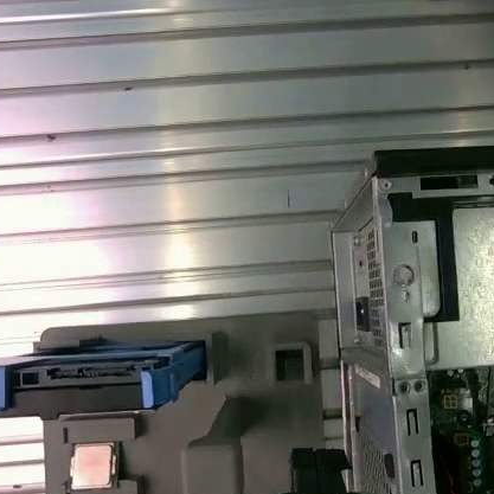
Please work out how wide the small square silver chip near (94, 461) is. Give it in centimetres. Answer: Roughly 3.3 cm.
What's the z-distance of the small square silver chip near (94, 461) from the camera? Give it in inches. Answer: It's 13.9 in away.
